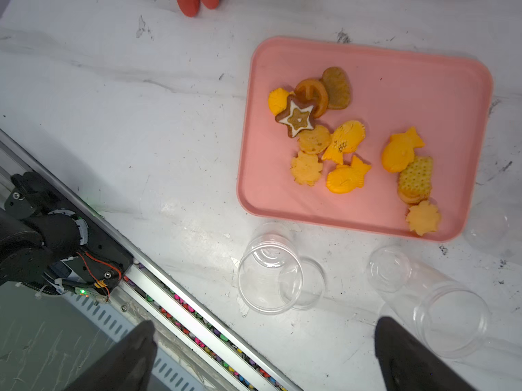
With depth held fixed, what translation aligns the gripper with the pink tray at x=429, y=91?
I'd say 21.4 centimeters to the right and 7.2 centimeters up.
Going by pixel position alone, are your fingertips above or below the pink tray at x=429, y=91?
The fingertips appear below the pink tray at x=429, y=91 in the 2D image.
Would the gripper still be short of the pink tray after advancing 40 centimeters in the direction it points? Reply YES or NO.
NO.
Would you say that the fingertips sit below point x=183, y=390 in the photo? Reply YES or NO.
NO.
